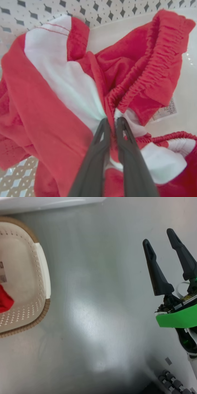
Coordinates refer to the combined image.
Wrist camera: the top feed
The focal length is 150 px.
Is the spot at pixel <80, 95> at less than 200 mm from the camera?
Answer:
Yes
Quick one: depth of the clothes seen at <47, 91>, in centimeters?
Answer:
12.1 cm
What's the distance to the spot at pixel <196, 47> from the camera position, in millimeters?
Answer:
158 mm
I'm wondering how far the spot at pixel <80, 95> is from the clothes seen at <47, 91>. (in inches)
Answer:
1.0 in
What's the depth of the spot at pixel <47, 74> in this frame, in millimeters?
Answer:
121 mm
